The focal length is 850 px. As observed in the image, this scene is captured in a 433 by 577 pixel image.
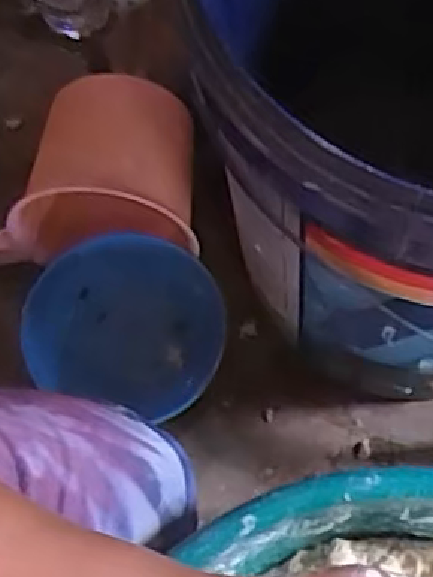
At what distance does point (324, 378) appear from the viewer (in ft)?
2.238

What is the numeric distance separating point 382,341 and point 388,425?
0.551 ft

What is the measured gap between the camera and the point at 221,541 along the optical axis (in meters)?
0.487

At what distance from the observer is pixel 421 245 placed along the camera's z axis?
1.119 feet

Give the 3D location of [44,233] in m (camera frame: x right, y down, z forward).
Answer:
(-0.134, -0.042, 0.672)

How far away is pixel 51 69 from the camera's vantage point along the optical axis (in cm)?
82.4

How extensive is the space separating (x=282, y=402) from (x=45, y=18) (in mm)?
434

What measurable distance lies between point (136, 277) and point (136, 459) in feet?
0.610

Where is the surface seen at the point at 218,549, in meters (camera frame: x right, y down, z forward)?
(0.002, 0.150, 0.486)

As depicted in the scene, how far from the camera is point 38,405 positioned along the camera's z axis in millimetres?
546

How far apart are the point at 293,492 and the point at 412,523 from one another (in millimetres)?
101

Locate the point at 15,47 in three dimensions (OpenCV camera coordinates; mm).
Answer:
(-194, -235, 840)

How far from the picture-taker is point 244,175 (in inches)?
15.53

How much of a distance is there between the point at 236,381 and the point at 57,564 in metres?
0.288

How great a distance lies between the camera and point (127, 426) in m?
0.562

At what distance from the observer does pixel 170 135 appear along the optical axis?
660mm

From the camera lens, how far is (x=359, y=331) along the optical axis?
0.524 metres
